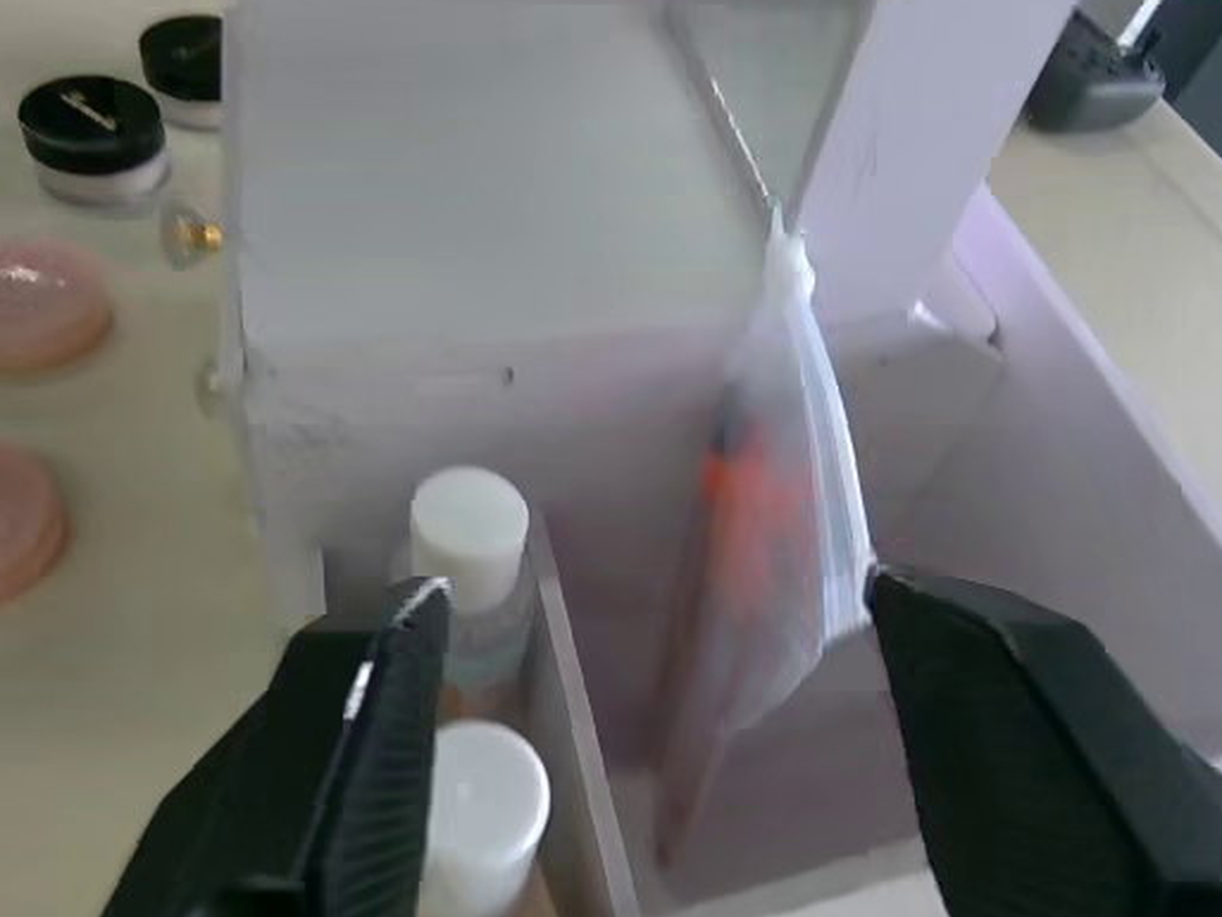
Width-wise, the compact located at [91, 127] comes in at 5 centimeters.
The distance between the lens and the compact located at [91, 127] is 36 centimeters.
